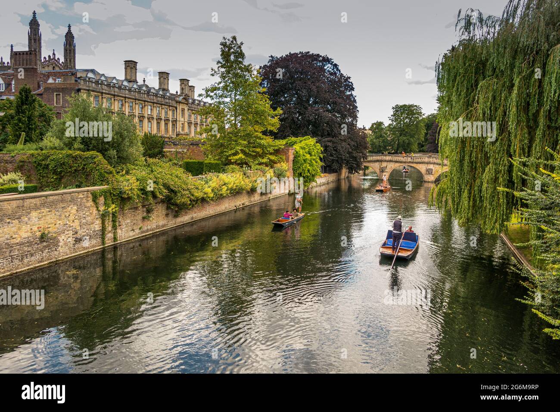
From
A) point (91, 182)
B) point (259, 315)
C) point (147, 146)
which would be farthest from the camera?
point (147, 146)

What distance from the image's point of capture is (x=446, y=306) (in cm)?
1187

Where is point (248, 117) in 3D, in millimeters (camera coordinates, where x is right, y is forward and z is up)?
(-2688, 33875, 7552)

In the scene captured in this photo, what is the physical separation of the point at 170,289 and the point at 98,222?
6.16m

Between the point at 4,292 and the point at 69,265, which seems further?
the point at 69,265

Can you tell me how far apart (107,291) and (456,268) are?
12692 mm

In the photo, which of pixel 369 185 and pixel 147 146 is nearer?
pixel 147 146

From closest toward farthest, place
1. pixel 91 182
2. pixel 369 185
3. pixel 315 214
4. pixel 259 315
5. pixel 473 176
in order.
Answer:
pixel 259 315, pixel 473 176, pixel 91 182, pixel 315 214, pixel 369 185

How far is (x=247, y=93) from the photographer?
1315 inches

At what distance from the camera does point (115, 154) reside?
21.6 m

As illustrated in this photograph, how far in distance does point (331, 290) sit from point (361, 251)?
5.56 metres

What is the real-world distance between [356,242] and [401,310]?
8.40 m

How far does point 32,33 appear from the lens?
76.0 metres

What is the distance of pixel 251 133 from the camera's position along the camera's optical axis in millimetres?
34031

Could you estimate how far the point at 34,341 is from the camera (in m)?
9.08

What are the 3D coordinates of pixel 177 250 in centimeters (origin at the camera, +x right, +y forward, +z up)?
(-451, 1759, -195)

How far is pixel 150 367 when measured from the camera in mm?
8188

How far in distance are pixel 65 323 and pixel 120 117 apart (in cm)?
1548

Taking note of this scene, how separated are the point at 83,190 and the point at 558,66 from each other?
54.8 ft

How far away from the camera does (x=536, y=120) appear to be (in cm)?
1230

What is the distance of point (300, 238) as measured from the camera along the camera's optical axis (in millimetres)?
20578

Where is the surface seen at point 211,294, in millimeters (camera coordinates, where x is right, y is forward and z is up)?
(-2128, 12359, -2755)
